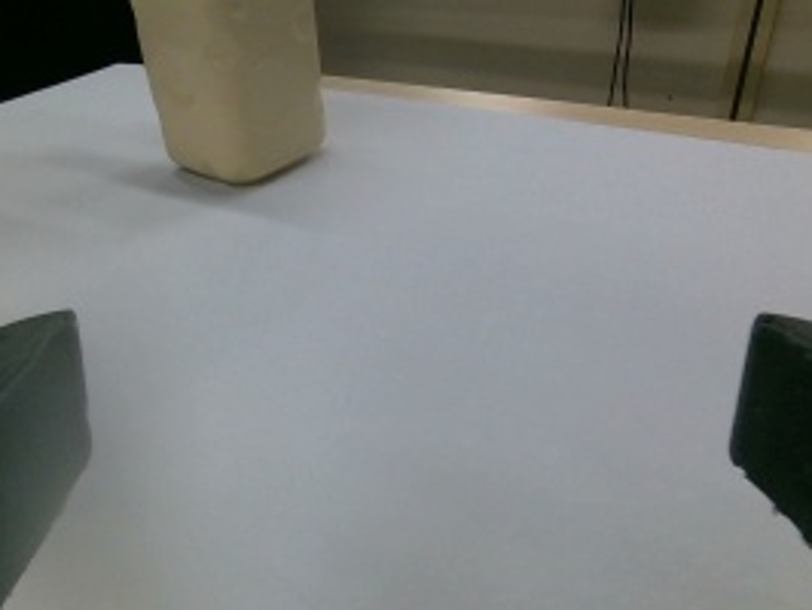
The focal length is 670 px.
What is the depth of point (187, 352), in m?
0.26
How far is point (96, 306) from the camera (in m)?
0.29
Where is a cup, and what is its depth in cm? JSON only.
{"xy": [227, 35], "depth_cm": 33.6}
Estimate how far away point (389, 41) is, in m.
1.66
